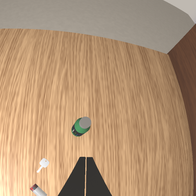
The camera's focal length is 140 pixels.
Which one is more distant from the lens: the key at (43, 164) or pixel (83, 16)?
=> pixel (83, 16)
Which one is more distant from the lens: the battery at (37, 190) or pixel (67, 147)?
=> pixel (67, 147)
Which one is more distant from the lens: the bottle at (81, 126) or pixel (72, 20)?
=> pixel (72, 20)
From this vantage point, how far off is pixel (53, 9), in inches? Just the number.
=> 74.3
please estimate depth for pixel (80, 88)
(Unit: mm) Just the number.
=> 530
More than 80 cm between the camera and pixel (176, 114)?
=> no
